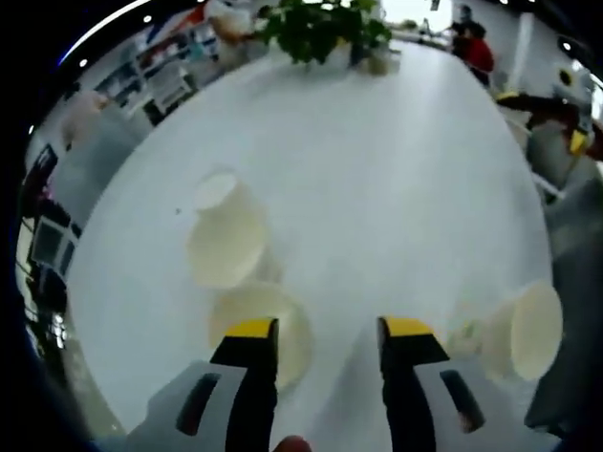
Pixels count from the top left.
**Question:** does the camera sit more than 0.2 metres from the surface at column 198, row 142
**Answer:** Yep

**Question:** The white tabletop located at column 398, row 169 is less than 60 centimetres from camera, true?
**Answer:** Yep

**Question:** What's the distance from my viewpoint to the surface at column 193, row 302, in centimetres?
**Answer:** 21.6 centimetres

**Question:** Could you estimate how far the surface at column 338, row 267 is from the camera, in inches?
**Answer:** 8.2 inches

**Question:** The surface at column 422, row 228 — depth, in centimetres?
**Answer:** 20.9 centimetres

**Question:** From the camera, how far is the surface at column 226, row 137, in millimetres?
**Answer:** 390 millimetres

